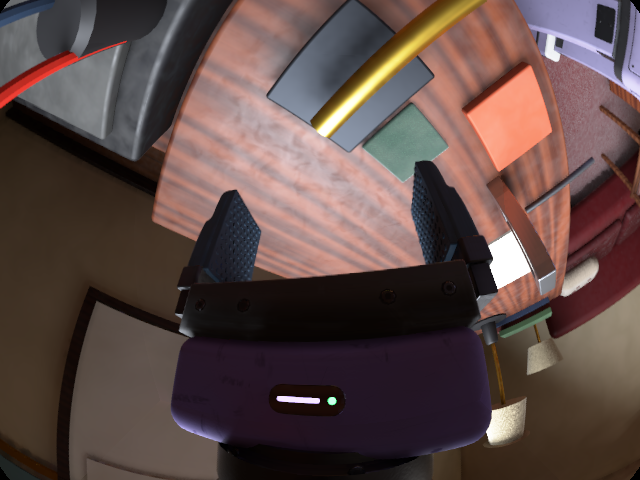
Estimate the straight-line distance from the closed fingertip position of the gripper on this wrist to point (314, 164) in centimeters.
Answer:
23.9

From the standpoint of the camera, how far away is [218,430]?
0.045 meters

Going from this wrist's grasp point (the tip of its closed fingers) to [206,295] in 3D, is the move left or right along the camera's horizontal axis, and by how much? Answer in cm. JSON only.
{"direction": "left", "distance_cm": 4.4}

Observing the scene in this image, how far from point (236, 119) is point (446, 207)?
30.3cm

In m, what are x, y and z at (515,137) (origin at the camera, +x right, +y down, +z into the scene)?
(0.308, -0.161, 0.257)

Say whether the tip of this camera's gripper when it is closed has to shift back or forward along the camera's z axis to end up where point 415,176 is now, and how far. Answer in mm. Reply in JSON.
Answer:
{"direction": "back", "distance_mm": 20}

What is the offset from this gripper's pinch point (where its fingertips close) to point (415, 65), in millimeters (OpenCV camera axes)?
(91, -153, 49)

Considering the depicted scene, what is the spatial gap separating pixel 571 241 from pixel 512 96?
76.03 inches

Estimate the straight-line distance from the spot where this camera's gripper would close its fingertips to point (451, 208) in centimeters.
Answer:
6.7

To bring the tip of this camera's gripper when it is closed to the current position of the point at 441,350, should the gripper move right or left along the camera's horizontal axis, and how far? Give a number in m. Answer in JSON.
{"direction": "right", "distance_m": 0.025}

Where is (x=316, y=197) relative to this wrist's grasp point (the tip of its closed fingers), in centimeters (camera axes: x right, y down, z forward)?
(-1.0, -5.1, 27.3)

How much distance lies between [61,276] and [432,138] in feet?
4.956

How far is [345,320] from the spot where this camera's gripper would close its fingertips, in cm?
8.2

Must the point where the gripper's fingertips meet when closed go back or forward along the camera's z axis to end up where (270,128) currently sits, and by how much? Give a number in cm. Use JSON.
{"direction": "forward", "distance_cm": 17.0}

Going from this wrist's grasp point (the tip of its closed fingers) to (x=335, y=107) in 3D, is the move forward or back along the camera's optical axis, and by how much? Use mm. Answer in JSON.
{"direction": "forward", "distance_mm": 48}

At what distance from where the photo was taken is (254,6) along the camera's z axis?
165mm

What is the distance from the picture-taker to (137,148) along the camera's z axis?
29.2 cm

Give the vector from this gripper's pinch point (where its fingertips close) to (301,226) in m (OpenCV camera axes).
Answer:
(-0.041, -0.004, 0.332)

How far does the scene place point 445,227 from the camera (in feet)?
0.259

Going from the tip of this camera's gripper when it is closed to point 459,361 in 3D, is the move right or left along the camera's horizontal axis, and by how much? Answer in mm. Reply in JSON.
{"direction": "right", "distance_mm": 29}
